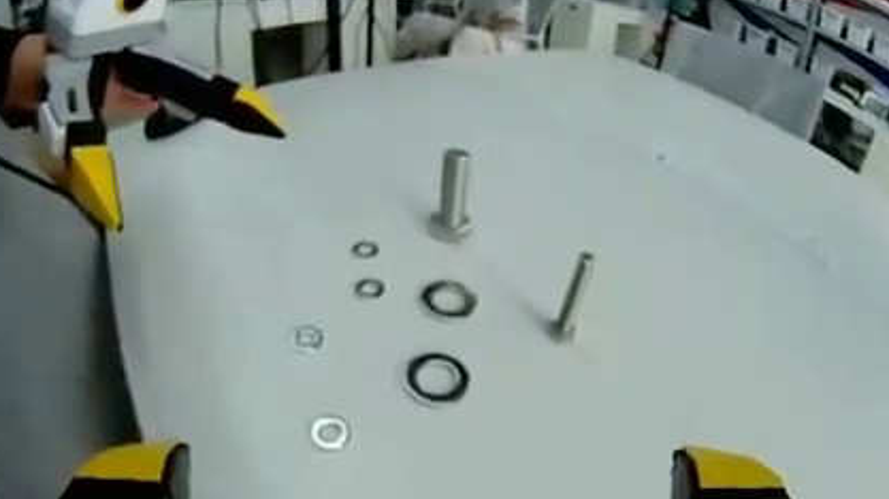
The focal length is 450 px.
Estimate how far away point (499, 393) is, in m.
0.230
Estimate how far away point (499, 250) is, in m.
0.330
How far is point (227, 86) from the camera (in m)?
0.282
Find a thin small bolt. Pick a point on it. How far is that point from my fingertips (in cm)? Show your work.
Where the fingertips would meet: at (426, 462), depth ≈ 12.5 cm
Thin small bolt: at (450, 222), depth ≈ 33.1 cm
Ahead = object depth - fingertip depth = 33.1 - 12.5 = 20.6 cm
Right of the fingertips ≈ 2.4 cm
Down from the fingertips ≈ -8.6 cm
Distance = sqrt(ahead^2 + right^2 + down^2) = sqrt(20.6^2 + 2.4^2 + (-8.6)^2) = 22.5 cm
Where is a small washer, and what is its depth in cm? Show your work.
Pixel: (450, 299)
Edges: (421, 299), (476, 299)
Size in the image = 476 - 421 = 55 px
Actual size ≈ 3.5 cm
Depth = focal length * actual size / size in the image = 450 * 3.5 / 55 = 28.6 cm
